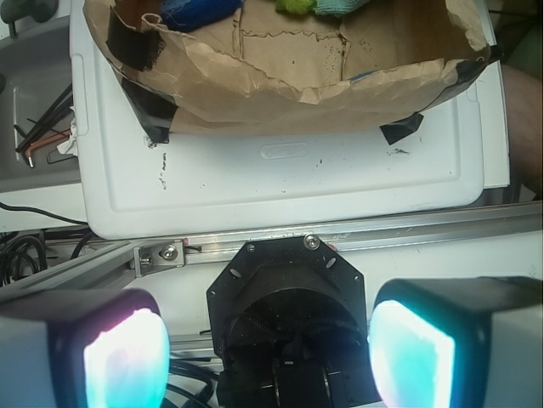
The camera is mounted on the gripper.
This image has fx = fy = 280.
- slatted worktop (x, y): slatted worktop not found
- the brushed metal rail at (x=424, y=232) depth estimate: 29 cm
